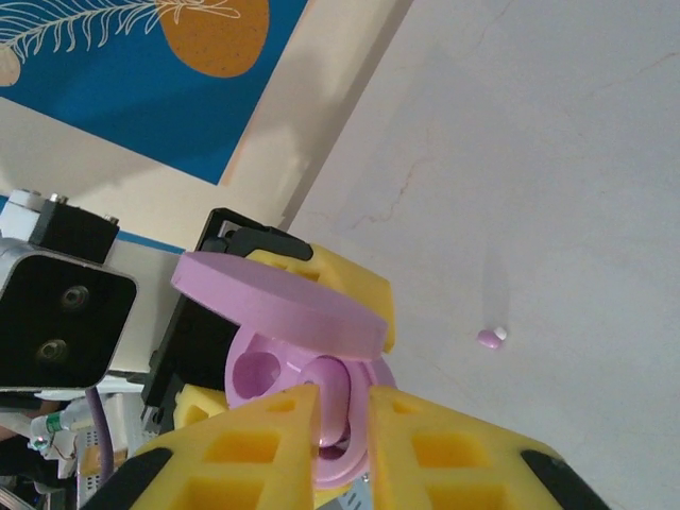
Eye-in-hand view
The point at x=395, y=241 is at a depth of 53.3 centimeters.
